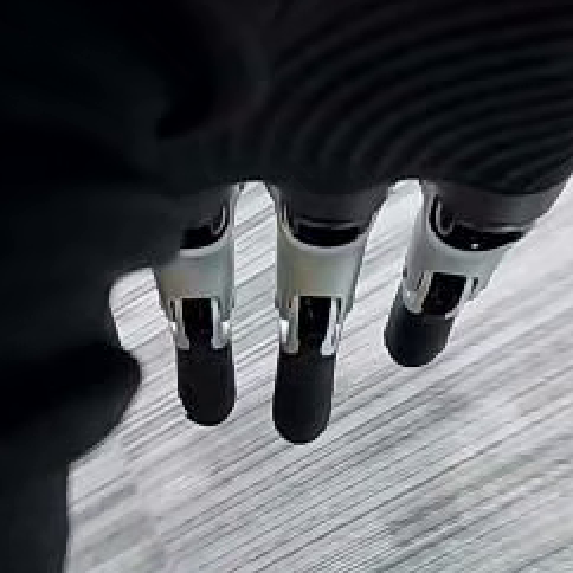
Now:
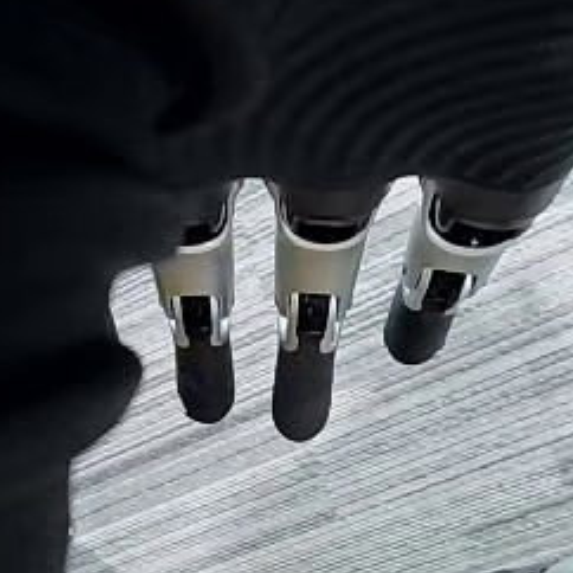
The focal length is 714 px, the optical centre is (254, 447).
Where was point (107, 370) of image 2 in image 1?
on the gripper
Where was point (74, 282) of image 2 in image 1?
on the gripper
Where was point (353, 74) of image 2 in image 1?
on the gripper
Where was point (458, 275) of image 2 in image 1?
on the gripper
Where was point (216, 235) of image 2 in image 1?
on the gripper
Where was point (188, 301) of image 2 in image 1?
on the gripper
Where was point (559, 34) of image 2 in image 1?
on the gripper
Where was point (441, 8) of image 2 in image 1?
on the gripper
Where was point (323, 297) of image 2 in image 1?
on the gripper
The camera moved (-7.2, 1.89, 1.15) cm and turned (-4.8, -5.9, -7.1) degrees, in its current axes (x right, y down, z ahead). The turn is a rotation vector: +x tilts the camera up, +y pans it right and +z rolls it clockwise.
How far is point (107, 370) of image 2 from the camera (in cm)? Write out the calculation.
In image 1: it moves with the camera, so can't triangulate
Depth by eye ≈ 5.6 cm
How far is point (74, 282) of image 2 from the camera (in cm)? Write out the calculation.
In image 1: it moves with the camera, so can't triangulate
Depth by eye ≈ 5.0 cm
